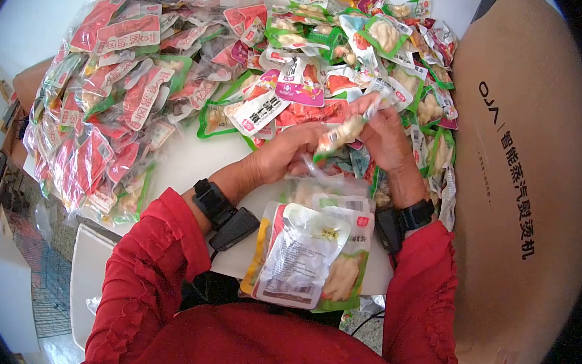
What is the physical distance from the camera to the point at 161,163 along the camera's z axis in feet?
0.985

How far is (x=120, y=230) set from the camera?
26.7 centimetres

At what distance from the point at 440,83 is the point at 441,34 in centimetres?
16.3

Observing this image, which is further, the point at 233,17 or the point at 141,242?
the point at 233,17

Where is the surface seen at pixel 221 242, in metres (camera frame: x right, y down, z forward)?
(-0.092, 0.082, 0.263)

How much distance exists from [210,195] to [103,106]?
0.885ft

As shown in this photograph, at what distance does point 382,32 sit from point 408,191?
295 millimetres

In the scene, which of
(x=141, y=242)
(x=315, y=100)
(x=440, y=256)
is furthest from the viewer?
(x=315, y=100)

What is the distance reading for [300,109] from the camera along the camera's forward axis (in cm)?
33.1

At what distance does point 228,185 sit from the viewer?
263 mm

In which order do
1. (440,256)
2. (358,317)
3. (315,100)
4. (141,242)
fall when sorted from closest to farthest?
(141,242) < (440,256) < (315,100) < (358,317)

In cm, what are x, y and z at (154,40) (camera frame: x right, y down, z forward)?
(-25.5, -26.5, 26.8)

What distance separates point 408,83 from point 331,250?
331 mm

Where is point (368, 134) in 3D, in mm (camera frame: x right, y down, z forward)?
(121, -72, 306)

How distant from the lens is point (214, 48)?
1.134 ft

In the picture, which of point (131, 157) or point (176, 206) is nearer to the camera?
point (176, 206)

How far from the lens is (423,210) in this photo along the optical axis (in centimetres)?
27.0

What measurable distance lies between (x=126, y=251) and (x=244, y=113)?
269mm

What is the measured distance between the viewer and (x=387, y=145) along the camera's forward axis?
26.5 centimetres

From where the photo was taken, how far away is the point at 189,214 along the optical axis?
0.237 m

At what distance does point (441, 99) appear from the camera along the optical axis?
32.2cm

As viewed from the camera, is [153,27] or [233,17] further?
[233,17]

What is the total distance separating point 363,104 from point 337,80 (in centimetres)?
11.0
